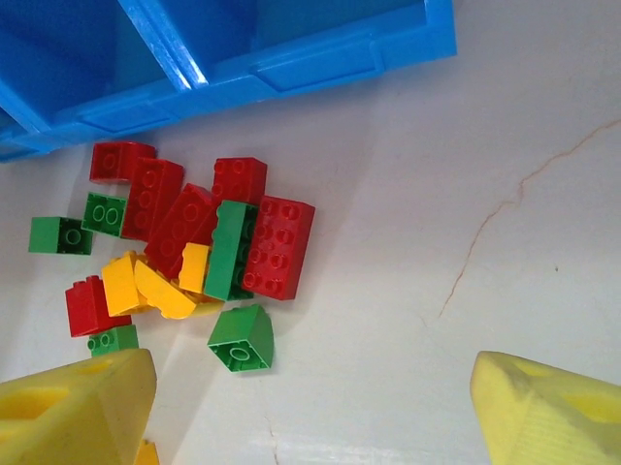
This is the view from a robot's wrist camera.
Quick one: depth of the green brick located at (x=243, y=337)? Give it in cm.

23.4 centimetres, roughly.

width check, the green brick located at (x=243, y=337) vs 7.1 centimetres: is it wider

Nope

